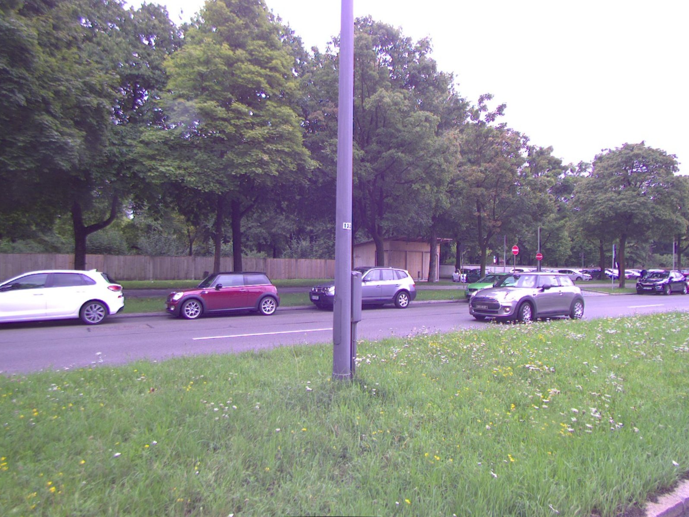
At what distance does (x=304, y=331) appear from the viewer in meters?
9.52

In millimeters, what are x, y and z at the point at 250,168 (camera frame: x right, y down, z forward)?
(-3102, -2859, 13942)

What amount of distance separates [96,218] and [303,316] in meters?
18.1

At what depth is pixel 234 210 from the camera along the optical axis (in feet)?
80.3

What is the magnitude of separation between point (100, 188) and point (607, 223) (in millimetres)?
35198

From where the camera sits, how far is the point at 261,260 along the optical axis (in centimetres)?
3679

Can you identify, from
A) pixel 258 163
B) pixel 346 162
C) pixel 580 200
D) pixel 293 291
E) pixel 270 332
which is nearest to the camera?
pixel 346 162

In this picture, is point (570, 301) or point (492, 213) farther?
point (492, 213)

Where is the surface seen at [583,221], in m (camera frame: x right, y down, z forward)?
(18.89, -2.84, 34.08)

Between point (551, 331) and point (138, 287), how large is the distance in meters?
18.9

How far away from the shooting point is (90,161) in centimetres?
1609

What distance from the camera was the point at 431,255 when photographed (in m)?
33.4

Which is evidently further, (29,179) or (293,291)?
(293,291)

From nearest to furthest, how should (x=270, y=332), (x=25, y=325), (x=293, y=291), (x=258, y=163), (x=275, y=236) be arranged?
1. (x=270, y=332)
2. (x=25, y=325)
3. (x=258, y=163)
4. (x=293, y=291)
5. (x=275, y=236)

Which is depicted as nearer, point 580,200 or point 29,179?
point 29,179

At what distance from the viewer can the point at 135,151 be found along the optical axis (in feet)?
47.8

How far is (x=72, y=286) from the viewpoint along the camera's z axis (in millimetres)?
11173

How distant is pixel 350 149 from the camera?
4.00 meters

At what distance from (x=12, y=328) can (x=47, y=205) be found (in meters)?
12.4

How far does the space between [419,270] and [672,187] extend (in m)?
19.3

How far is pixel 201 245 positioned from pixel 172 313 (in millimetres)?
62339

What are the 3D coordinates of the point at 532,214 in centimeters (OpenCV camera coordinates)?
(1060, -239, 2421)

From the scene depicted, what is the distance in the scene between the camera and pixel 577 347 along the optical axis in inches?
253
